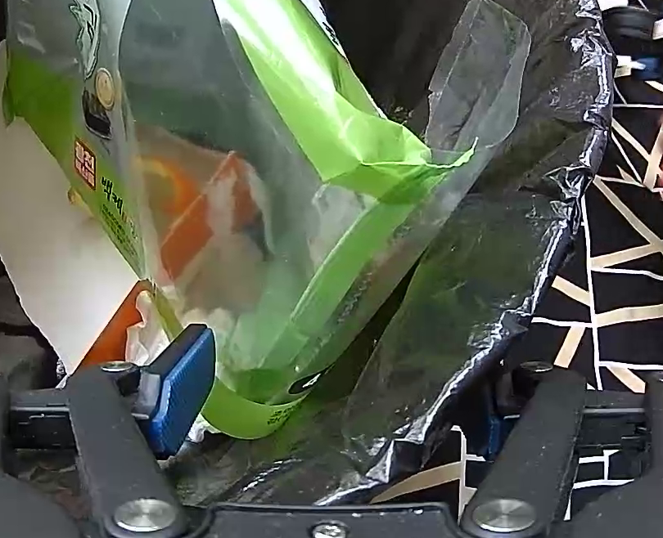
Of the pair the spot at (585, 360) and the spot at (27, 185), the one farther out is the spot at (585, 360).
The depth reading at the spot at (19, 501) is 2.5 in.
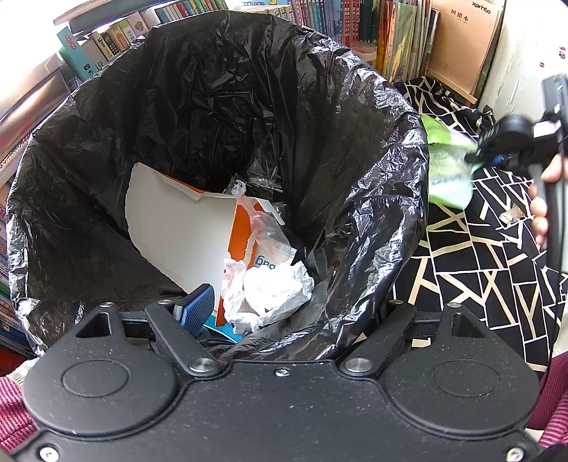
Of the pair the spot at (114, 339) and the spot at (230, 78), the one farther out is the spot at (230, 78).
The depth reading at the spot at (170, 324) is 3.1 in.
